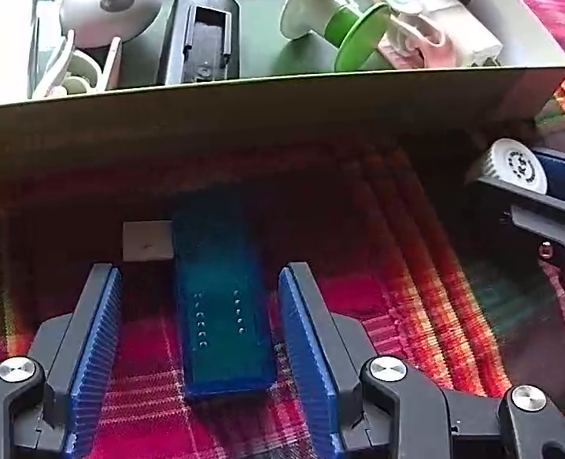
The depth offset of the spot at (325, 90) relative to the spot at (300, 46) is -5.0 centimetres.
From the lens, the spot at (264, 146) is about 15.3 centimetres away.
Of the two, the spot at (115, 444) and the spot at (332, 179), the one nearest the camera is the spot at (115, 444).
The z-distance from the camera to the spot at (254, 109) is 13.4 centimetres.
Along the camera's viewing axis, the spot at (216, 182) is 14.9 centimetres out.
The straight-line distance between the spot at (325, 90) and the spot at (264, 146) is 2.8 centimetres.
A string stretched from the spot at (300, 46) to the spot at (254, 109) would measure 6.9 centimetres.
